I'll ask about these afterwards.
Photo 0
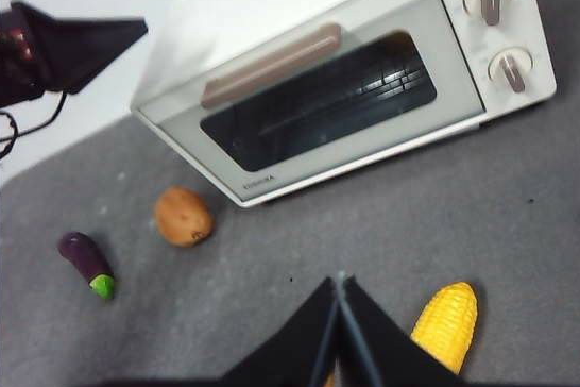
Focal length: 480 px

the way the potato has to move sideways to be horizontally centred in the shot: right.
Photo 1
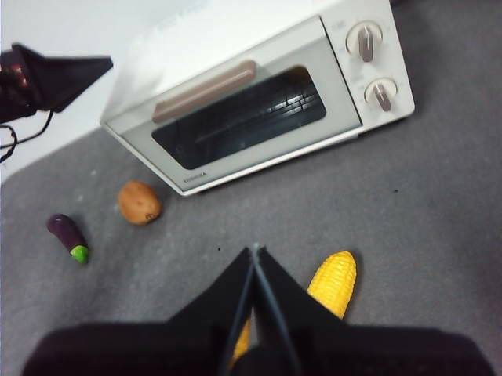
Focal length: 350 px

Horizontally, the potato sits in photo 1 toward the left.
